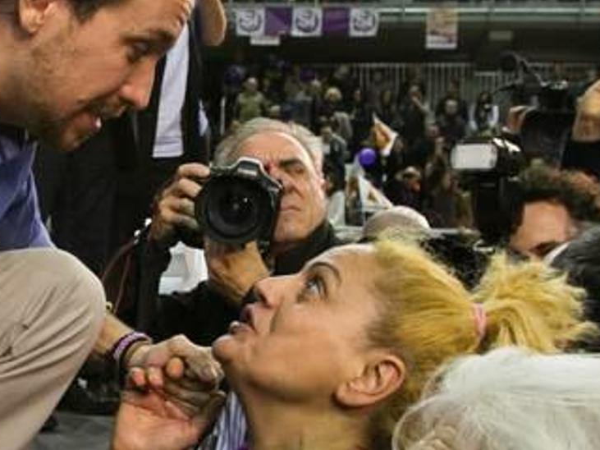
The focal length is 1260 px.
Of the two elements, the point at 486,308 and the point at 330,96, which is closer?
the point at 486,308

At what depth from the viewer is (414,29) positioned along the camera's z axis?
670 inches

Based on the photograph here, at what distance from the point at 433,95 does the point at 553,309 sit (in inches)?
612

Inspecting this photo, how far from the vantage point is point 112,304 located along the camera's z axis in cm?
234

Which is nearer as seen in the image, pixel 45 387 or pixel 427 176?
pixel 45 387

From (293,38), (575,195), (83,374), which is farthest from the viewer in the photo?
(293,38)

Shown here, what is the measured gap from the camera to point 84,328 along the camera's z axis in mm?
1647

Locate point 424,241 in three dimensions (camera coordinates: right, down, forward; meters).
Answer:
(0.19, 0.03, 1.94)

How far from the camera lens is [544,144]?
122 inches

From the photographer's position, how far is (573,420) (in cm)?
109

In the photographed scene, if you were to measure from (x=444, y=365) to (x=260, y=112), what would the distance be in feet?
40.5

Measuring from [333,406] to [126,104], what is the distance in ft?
1.50

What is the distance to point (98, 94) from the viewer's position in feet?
4.93

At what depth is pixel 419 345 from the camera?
1.61 meters

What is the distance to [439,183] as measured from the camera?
1008 centimetres

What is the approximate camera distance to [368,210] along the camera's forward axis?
5.59m

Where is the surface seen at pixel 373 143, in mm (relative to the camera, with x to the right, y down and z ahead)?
(672, -745, 11592)

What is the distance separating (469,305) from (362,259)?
154mm

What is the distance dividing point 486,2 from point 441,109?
3280 millimetres

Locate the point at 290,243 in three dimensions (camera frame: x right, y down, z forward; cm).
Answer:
(-2, 3, 240)

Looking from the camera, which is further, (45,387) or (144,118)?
(144,118)

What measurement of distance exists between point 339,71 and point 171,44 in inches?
577

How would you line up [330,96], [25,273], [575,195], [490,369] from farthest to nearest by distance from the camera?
[330,96], [575,195], [25,273], [490,369]
